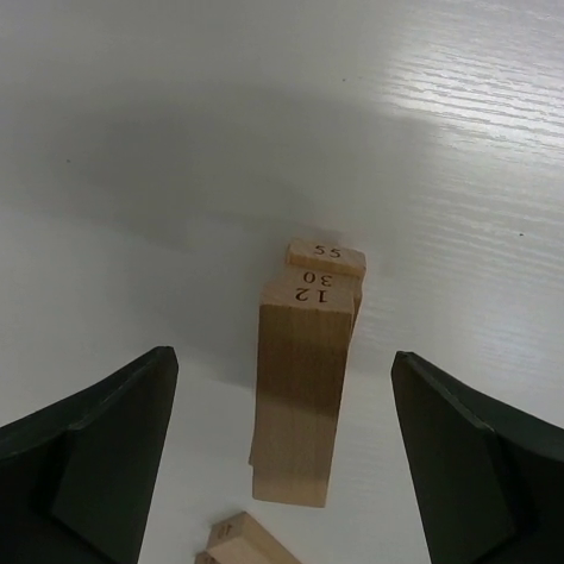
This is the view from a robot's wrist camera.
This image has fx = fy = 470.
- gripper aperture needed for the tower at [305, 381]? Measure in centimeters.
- 2.4 centimeters
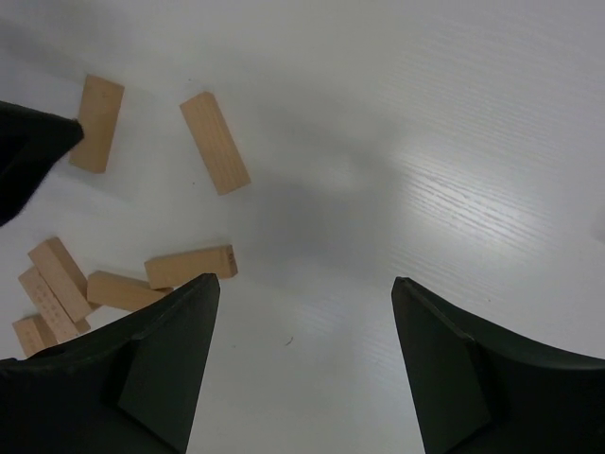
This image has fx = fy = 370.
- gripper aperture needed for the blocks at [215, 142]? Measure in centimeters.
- 2.7 centimeters
